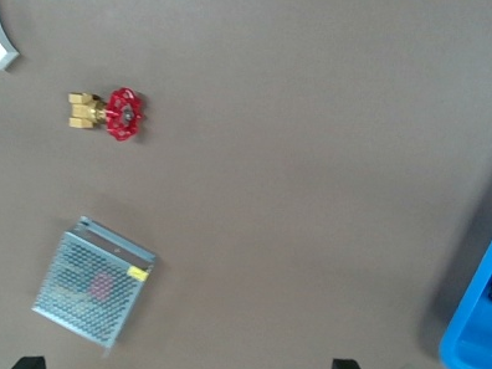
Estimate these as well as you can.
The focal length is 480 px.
Tell me if the perforated metal box is wider than 17 centimetres. Format: JSON
Answer:
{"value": false}
Guess how far the perforated metal box is from the lens. I need it in cm. No need to be exact. Format: JSON
Answer:
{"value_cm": 52}
Can you tell how far the valve is from the camera in cm? No need to be exact. Format: JSON
Answer:
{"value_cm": 46}
